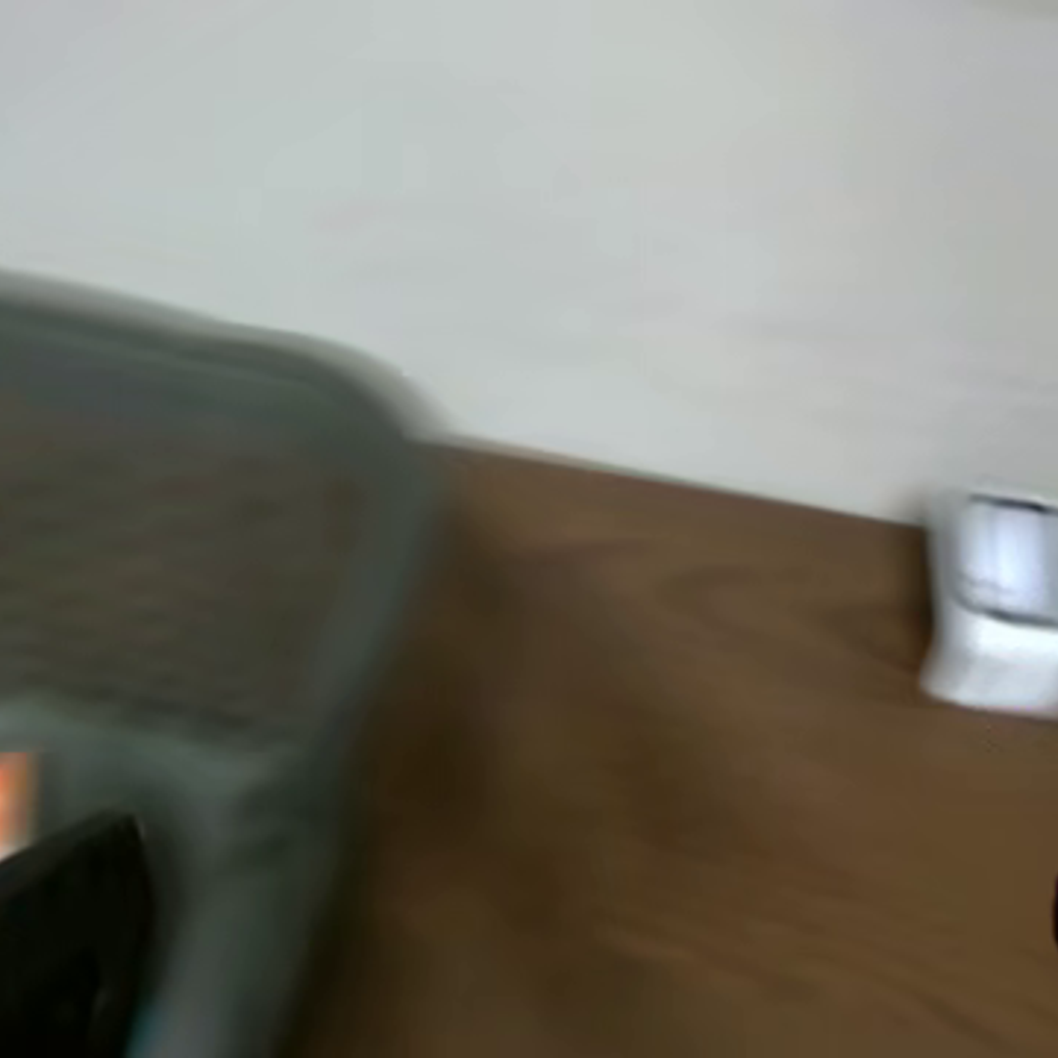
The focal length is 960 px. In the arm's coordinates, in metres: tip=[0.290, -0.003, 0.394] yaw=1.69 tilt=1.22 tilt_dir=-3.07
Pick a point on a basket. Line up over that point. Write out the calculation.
Basket: at (36, 501)
Going straight down, the gripper lands: below the image
Error right in the image ≈ -0.208 m
Error up in the image ≈ 0.240 m
Image right, in the arm's axes = (cos(yaw), sin(yaw)) = (cos(1.69), sin(1.69)) = (-0.119, 0.993)
Image up, in the arm's axes = (-sin(yaw), cos(yaw)) = (-0.993, -0.119)
Move = error right · image right + error up · image up = -0.208 · (-0.119, 0.993) + 0.240 · (-0.993, -0.119) = (-0.214, -0.235) m
New position = tip + move = (0.290, -0.003) + (-0.214, -0.235) = (0.076, -0.238) m
Distance to move = √((-0.214)² + (-0.235)²) = 0.318 m
Lined up to begin with (within 0.02 m)? 0.318 ≥ 0.02, so no
